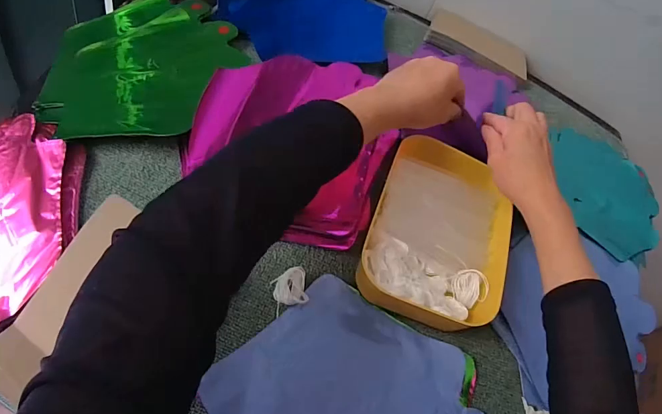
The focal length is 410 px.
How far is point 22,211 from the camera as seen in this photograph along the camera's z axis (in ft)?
1.086

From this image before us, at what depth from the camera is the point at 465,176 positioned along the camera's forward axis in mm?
428

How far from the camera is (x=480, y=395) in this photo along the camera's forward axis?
0.359m

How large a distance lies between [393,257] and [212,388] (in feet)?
0.665

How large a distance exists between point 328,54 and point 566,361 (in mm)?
505

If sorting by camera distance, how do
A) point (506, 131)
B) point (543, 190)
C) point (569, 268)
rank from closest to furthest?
1. point (569, 268)
2. point (543, 190)
3. point (506, 131)

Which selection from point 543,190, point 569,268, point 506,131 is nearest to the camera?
point 569,268

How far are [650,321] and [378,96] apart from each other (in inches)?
17.41

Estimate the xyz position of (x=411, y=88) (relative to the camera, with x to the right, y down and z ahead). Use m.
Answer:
(0.070, -0.108, 0.357)

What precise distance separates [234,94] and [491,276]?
1.112 feet

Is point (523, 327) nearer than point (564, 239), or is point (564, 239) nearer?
point (564, 239)

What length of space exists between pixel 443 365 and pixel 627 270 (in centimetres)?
30.3

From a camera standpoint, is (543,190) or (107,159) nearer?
(543,190)

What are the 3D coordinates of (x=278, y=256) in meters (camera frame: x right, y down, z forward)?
(-0.051, 0.047, 0.395)

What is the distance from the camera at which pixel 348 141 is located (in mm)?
320

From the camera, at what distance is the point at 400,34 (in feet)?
2.073

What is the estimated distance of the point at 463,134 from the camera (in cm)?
49.6

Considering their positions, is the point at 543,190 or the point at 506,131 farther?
the point at 506,131

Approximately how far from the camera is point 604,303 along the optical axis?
0.937 feet

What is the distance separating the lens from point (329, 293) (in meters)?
0.381

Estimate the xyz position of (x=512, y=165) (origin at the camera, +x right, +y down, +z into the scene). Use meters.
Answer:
(0.171, -0.042, 0.365)

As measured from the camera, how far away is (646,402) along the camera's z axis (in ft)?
3.200

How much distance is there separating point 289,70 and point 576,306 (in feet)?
1.326
